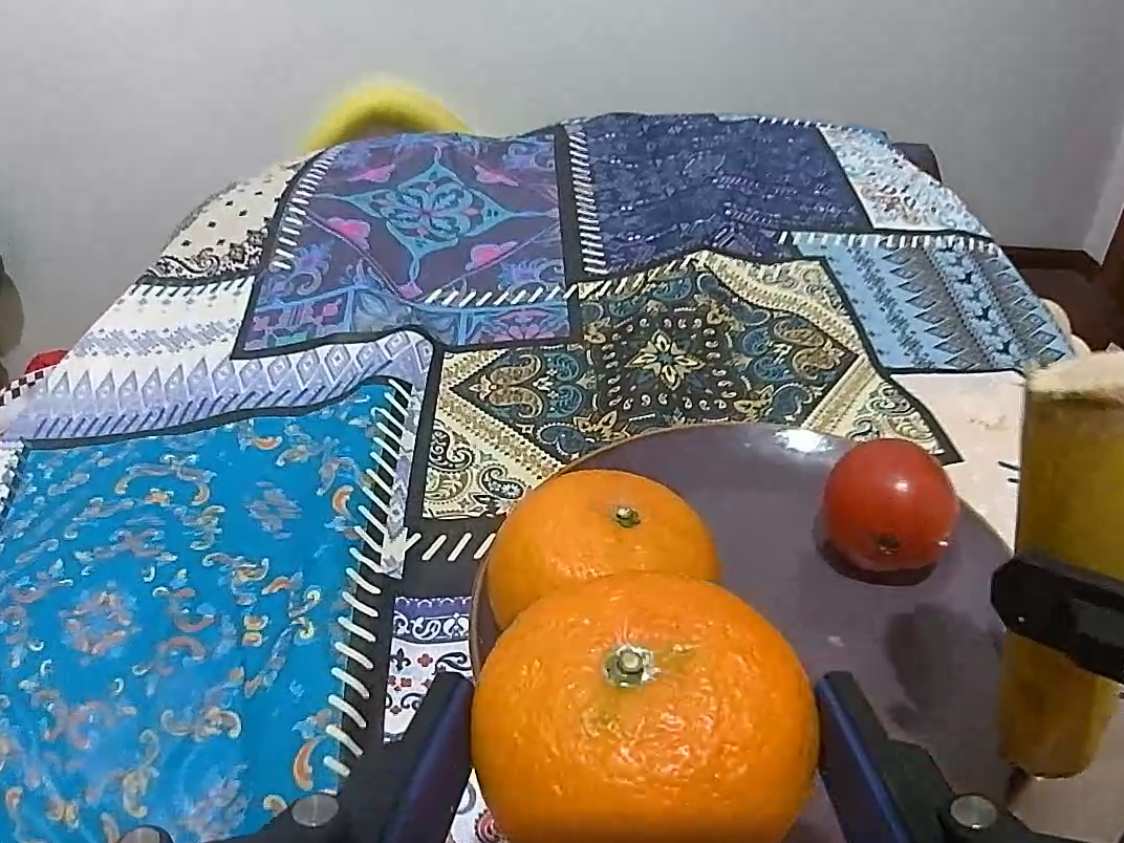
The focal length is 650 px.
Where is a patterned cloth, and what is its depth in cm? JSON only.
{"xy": [200, 577], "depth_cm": 20.9}
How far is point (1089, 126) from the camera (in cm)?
130.7
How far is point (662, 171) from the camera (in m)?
0.429
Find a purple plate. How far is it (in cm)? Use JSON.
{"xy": [922, 644], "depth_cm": 20.7}
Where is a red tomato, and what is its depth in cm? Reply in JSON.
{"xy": [887, 506], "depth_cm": 20.8}
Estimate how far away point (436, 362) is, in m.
0.313
